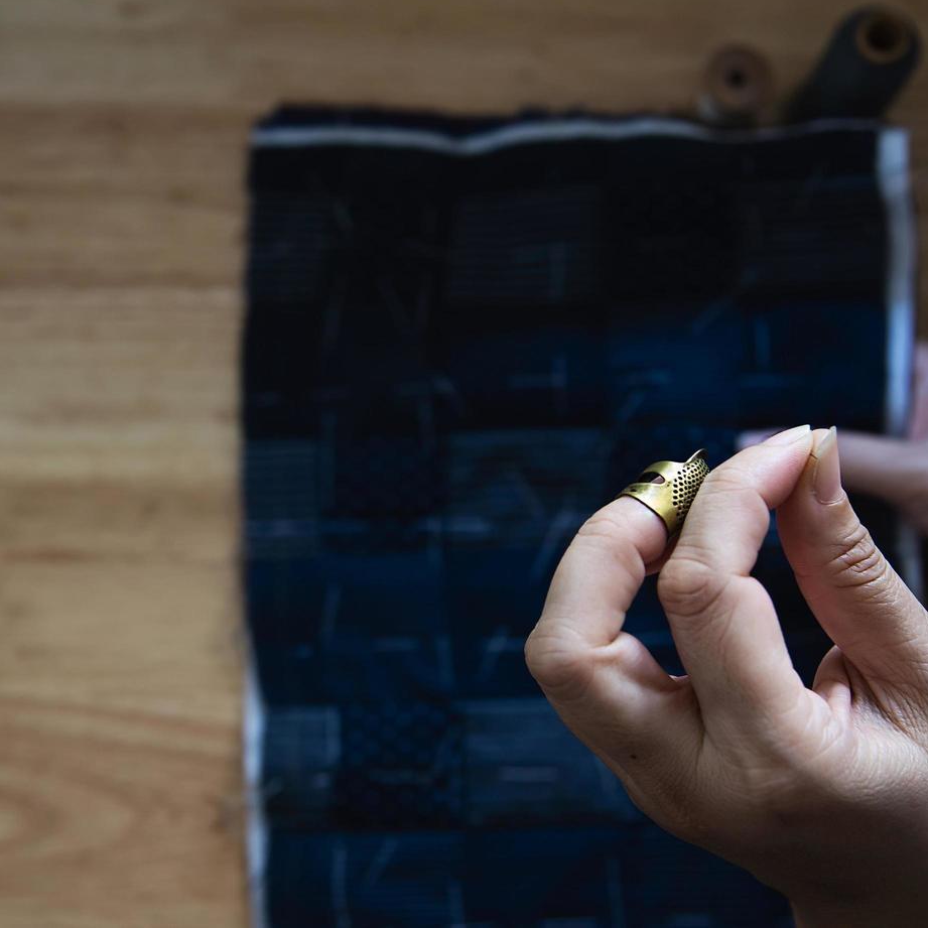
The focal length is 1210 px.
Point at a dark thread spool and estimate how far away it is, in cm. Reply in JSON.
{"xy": [858, 68], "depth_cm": 43.0}
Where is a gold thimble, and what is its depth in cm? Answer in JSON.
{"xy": [670, 488], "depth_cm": 27.0}
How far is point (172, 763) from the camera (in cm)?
45.5
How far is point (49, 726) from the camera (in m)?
0.458
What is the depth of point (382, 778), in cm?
43.8
